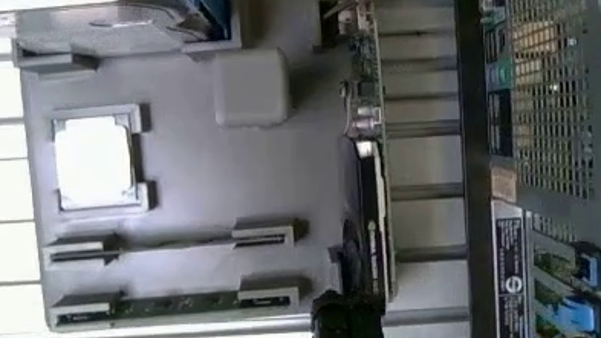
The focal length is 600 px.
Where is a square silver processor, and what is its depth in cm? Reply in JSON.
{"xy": [92, 147], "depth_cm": 35.2}
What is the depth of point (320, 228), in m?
0.36
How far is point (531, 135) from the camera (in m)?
0.29
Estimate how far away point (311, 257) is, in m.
0.37
